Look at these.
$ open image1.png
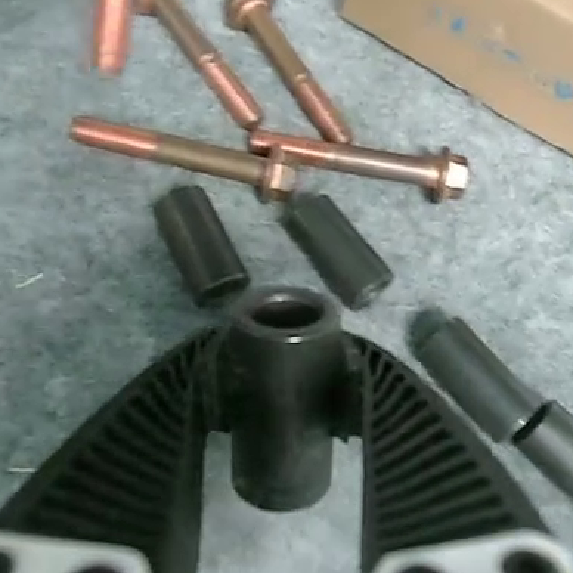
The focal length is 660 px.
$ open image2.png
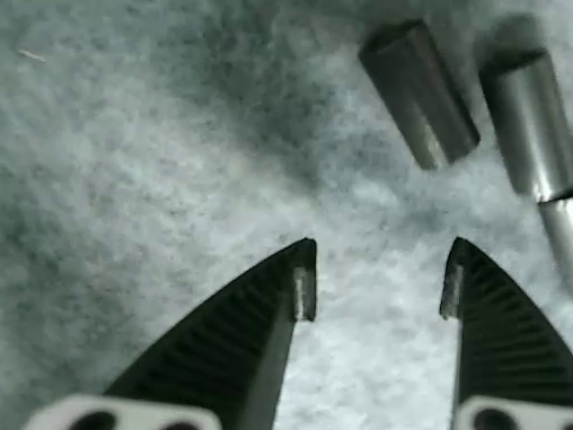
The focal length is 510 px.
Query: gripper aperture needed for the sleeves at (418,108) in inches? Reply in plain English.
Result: About 0.7 in.
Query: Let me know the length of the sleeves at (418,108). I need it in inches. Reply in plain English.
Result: Around 1.5 in long.
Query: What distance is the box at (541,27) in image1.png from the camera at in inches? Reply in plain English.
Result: 8.9 in.
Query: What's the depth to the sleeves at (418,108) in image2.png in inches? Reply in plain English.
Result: 4.9 in or so.
